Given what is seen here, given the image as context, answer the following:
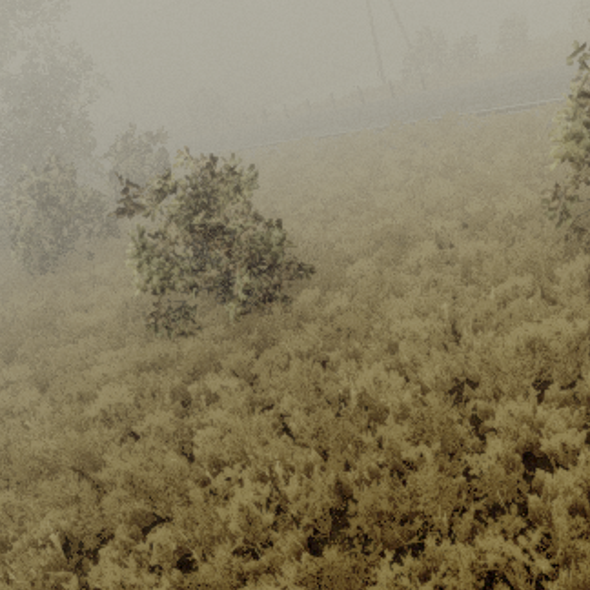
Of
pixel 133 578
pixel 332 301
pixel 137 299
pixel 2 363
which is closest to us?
pixel 133 578

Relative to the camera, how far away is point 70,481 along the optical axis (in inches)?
295

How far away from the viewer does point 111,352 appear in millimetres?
10397

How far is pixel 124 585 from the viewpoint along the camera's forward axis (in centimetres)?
524

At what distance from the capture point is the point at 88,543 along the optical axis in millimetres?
6427

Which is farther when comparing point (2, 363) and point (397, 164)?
point (397, 164)

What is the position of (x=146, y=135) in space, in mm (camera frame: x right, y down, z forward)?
(-5826, -6355, 25261)

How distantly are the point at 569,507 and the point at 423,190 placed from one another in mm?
10246

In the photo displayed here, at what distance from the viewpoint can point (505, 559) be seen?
155 inches

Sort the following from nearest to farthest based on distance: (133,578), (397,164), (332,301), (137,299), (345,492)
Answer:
(133,578) → (345,492) → (332,301) → (137,299) → (397,164)

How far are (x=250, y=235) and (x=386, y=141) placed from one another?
12.6m

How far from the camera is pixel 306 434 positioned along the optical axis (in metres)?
6.19

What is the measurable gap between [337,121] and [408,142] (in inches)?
407

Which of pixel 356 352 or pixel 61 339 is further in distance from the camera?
pixel 61 339

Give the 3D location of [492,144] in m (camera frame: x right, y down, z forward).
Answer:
(5.14, -3.83, 14.85)

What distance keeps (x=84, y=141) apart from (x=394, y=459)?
86.6 feet

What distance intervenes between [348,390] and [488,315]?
213cm

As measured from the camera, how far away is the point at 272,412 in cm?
730

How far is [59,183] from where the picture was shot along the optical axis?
18.9 m

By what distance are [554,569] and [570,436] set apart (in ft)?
4.42

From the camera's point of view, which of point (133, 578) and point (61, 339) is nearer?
point (133, 578)

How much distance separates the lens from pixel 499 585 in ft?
12.9
